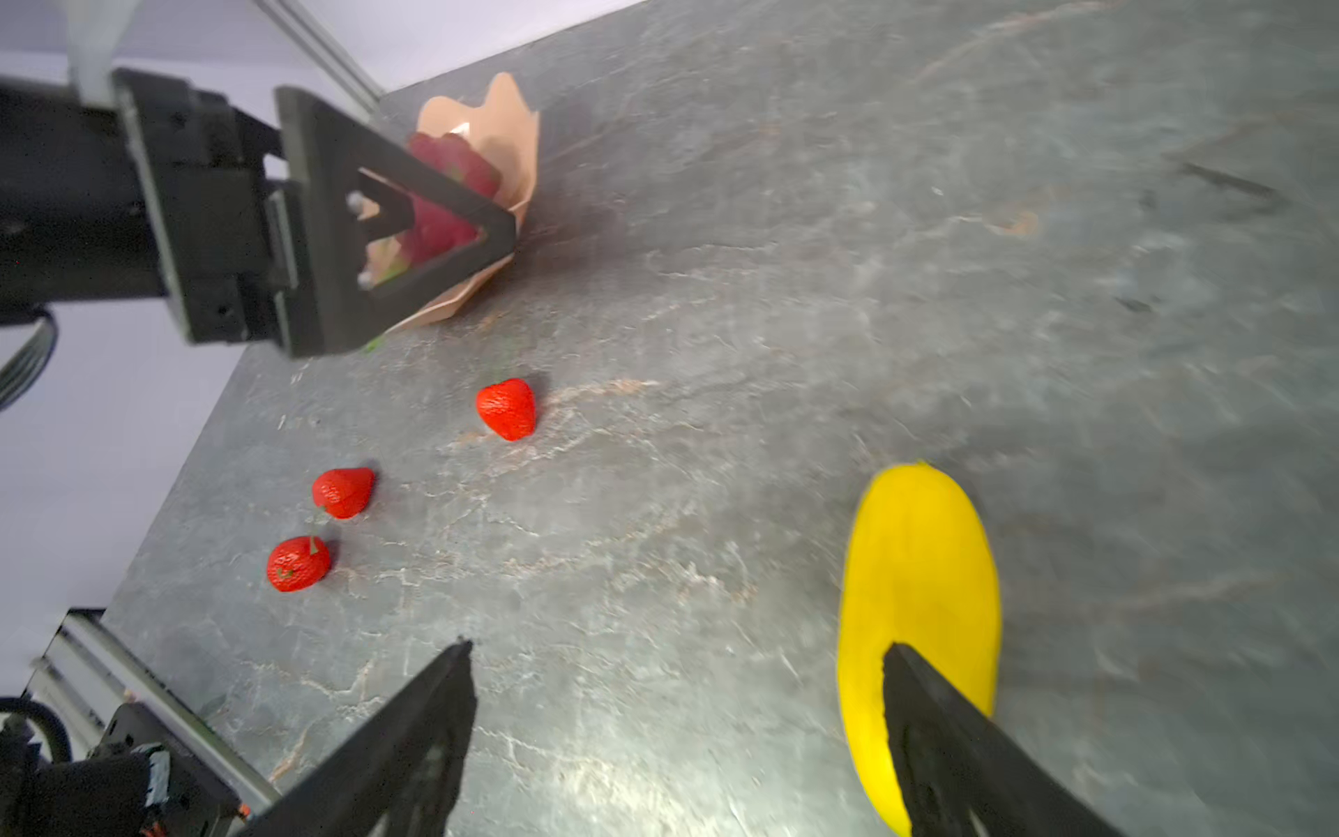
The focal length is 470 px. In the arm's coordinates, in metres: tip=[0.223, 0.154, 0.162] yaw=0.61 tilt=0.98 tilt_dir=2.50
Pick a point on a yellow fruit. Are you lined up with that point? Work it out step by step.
Yellow fruit: pixel (922, 566)
Going straight down, the gripper lands at: (802, 653)
Gap right in the image ~ 0.055 m
Gap up in the image ~ 0.028 m
Image right, in the arm's axes = (cos(yaw), sin(yaw)) = (cos(0.61), sin(0.61)) = (0.820, 0.573)
Image up, in the arm's axes = (-sin(yaw), cos(yaw)) = (-0.573, 0.820)
Move = gap right * image right + gap up * image up = 0.055 * (0.820, 0.573) + 0.028 * (-0.573, 0.820) = (0.029, 0.054) m
Goal = tip + move = (0.223, 0.154) + (0.029, 0.054) = (0.252, 0.208) m
Distance to move = sqrt(0.029**2 + 0.054**2) = 0.061 m
Lined up (within 0.02 m)? 0.061 >= 0.02, so no
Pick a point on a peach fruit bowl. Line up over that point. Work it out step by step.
Peach fruit bowl: pixel (507, 123)
Going straight down, the gripper lands at: (802, 653)
Gap right in the image ~ -0.194 m
Gap up in the image ~ 0.384 m
Image right, in the arm's axes = (cos(yaw), sin(yaw)) = (cos(0.61), sin(0.61)) = (0.820, 0.573)
Image up, in the arm's axes = (-sin(yaw), cos(yaw)) = (-0.573, 0.820)
Move = gap right * image right + gap up * image up = -0.194 * (0.820, 0.573) + 0.384 * (-0.573, 0.820) = (-0.379, 0.204) m
Goal = tip + move = (0.223, 0.154) + (-0.379, 0.204) = (-0.156, 0.358) m
Distance to move = sqrt((-0.379)**2 + 0.204**2) = 0.430 m
Lined up to begin with (within 0.02 m)? 0.430 >= 0.02, so no
